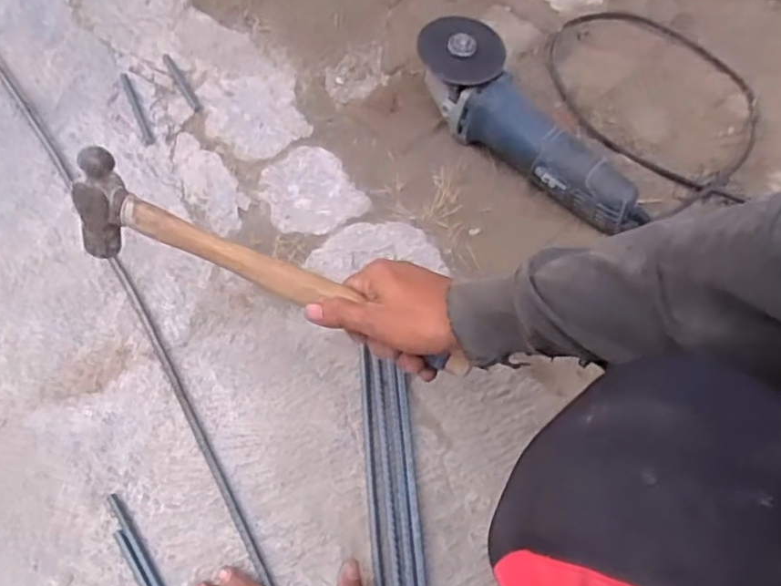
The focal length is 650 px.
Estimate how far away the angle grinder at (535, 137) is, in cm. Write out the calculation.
Edges: (424, 25), (614, 234)
Physical span ≈ 30.7 cm
Span in pixels = √((614 - 424)² + (234 - 25)²) = 282 px
Depth = focal length × physical span / span in pixels = 650 × 30.7 / 282 = 70.8 cm
